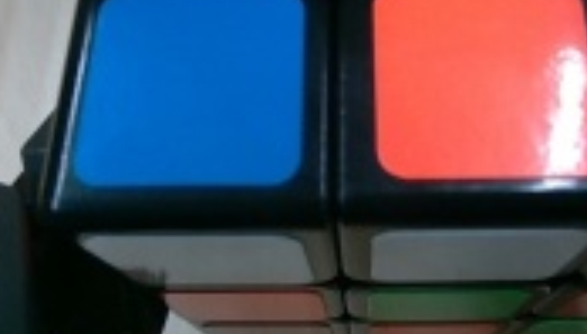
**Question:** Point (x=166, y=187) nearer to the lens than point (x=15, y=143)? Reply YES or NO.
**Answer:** YES

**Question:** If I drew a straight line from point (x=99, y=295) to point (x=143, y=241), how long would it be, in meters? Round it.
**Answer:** 0.02 metres

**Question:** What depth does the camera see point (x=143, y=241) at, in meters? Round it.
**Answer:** 0.06 metres

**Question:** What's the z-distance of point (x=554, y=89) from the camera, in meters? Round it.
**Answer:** 0.05 metres

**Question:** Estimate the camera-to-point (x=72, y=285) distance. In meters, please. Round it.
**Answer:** 0.07 metres

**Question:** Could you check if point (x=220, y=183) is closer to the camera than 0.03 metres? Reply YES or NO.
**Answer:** NO

